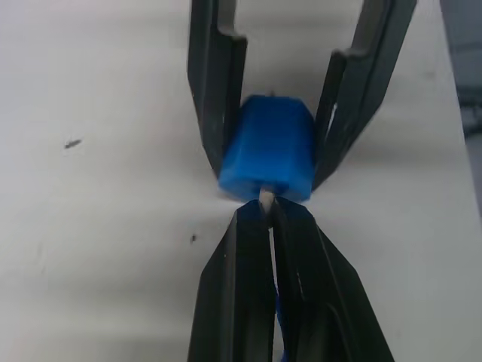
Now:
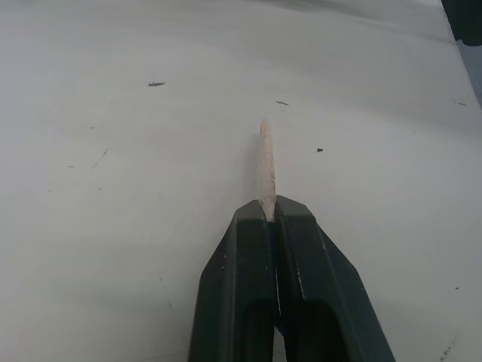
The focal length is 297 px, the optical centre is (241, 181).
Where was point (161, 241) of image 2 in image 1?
[111, 334]
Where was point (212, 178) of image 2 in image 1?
[148, 253]
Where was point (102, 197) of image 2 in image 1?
[51, 293]
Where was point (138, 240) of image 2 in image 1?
[91, 336]
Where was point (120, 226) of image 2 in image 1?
[72, 324]
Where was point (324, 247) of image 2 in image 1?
on the gripper
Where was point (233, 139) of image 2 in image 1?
[164, 198]
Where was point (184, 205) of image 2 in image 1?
[126, 290]
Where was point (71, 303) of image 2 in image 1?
out of view
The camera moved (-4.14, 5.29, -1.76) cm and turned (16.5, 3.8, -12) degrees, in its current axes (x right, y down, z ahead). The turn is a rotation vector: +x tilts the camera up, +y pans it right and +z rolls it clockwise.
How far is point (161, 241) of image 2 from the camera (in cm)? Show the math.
Same point in image 1: (111, 334)
Lens distortion: small
With the camera's turn undone = (111, 334) rotated by (-16.5, -3.8, 12) degrees = (8, 430)
Parallax in y = 430 - 241 = 189 px
Pixels from centre = 430 - 181 = 249 px
Depth = (focal length * move down - pixels from centre * move ahead) / parallax = (297 * 5.29 - 249 * (-1.76)) / 189 = (1571.13 - (-438.24)) / 189 = 2009.37 / 189 = 10.6 cm
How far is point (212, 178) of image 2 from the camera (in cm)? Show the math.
Same point in image 1: (148, 253)
Lens distortion: small
With the camera's turn undone = (148, 253) rotated by (-16.5, -3.8, 12) degrees = (89, 328)
Parallax in y = 328 - 178 = 150 px
Pixels from centre = 328 - 181 = 147 px
Depth = (focal length * move down - pixels from centre * move ahead) / parallax = (297 * 5.29 - 147 * (-1.76)) / 150 = (1571.13 - (-258.72)) / 150 = 1829.85 / 150 = 12.2 cm
